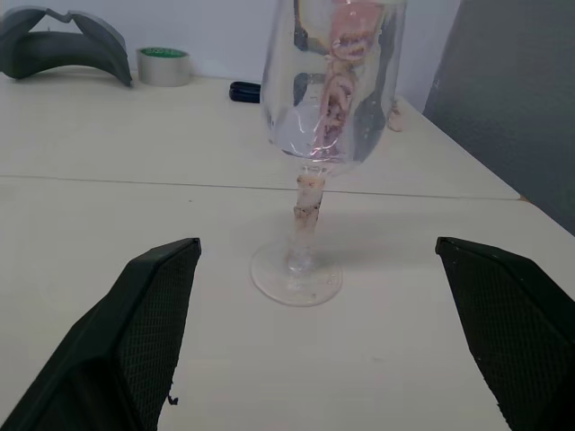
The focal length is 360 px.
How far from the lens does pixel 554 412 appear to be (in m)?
0.062

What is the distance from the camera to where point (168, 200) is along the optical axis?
33.0 cm

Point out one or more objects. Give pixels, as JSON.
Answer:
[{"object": "glass", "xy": [328, 91]}]

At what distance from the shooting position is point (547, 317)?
0.062 metres

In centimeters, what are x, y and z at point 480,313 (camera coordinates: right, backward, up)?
(4.6, -8.2, -2.3)

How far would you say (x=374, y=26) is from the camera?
172 mm

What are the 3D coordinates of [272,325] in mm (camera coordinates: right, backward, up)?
(-7, -231, -72)

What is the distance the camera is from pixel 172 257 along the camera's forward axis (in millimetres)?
81

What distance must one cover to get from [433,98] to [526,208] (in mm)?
432

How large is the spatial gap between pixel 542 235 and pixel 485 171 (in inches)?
6.07

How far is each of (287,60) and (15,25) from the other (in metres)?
0.486

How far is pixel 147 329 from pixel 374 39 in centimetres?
17.0

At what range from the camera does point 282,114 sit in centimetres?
20.5

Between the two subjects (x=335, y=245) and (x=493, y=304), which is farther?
(x=335, y=245)

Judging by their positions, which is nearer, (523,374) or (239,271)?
(523,374)

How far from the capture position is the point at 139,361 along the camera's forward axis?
6.3cm

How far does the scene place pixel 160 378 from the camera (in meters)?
0.072

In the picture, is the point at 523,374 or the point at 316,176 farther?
the point at 316,176
